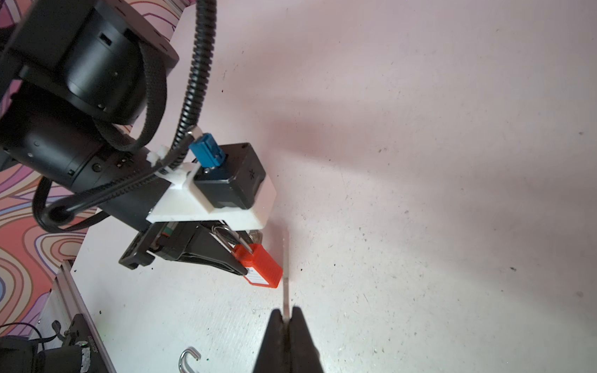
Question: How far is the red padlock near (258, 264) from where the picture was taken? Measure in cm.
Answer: 22.4

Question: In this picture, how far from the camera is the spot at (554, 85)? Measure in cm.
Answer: 19.5

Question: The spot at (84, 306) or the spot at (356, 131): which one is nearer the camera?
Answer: spot at (356, 131)

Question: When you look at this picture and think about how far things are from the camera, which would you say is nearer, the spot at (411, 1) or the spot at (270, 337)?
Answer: spot at (270, 337)

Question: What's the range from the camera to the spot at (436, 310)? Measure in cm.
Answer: 18.9

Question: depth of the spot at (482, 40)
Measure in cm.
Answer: 22.9

